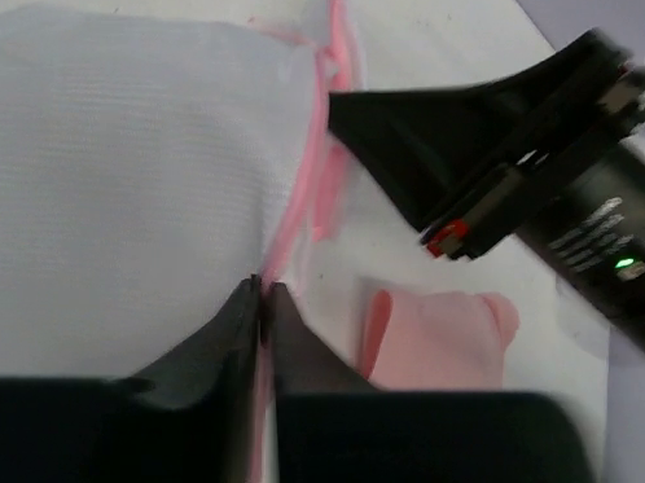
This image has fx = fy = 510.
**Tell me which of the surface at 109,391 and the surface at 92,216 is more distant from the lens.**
surface at 92,216

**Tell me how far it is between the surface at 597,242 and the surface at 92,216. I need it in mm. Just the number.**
219

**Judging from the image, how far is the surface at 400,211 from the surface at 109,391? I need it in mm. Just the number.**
208

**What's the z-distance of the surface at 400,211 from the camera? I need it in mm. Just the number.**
234

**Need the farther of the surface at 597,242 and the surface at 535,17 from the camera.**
surface at 535,17

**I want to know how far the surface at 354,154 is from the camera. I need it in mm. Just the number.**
246

